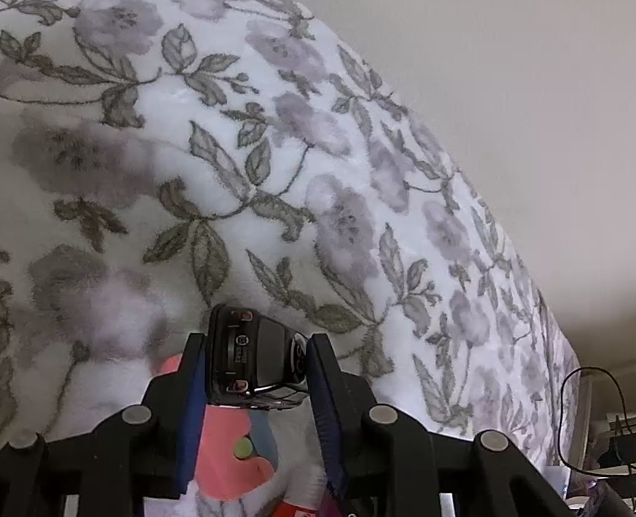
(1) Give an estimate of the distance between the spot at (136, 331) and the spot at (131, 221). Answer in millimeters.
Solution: 53
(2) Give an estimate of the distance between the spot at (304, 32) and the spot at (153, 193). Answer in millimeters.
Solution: 231
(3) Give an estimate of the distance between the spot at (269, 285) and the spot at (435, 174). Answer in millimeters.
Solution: 231
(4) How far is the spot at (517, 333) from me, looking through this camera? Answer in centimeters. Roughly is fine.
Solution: 38
